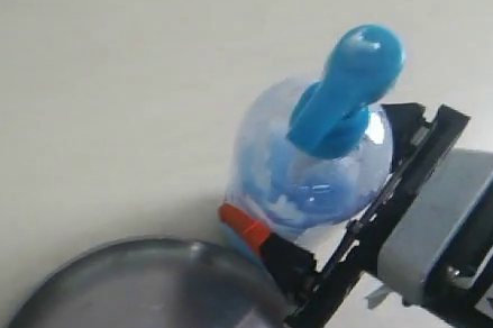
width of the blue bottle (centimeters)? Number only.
8.1
